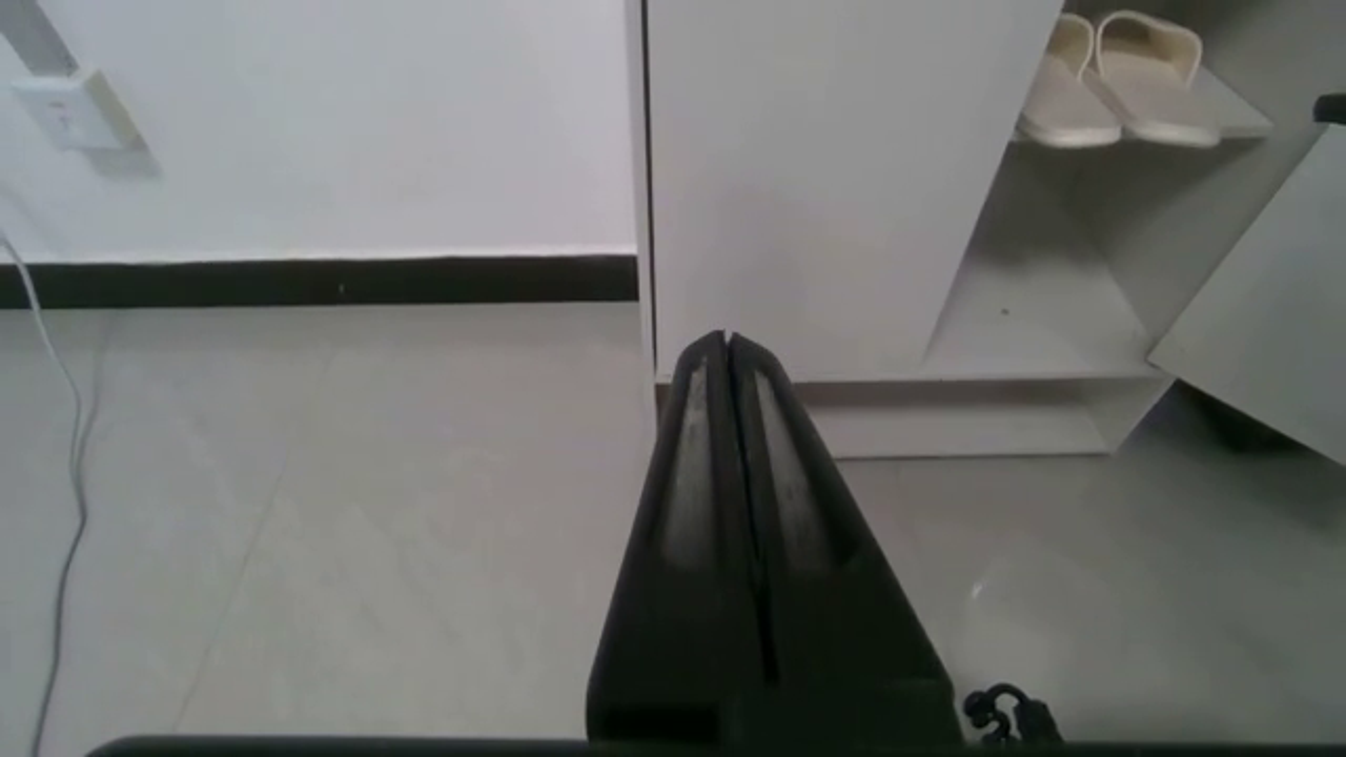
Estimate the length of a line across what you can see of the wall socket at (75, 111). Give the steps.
Physical span ≈ 7.4 cm
Edge pixels: (75, 72), (75, 148)
Span in the image = 148 - 72 = 76 px
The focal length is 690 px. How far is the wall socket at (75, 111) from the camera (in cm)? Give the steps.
Depth = focal length · physical span / span in the image = 690 · 7.4 / 76 = 67.2 cm
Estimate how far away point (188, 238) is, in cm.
76.8
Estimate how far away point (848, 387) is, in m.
0.720
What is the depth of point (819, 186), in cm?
45.1
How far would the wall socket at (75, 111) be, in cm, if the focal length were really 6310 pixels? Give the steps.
Depth = focal length · physical span / span in the image = 6310 · 7.4 / 76 = 614.4 cm
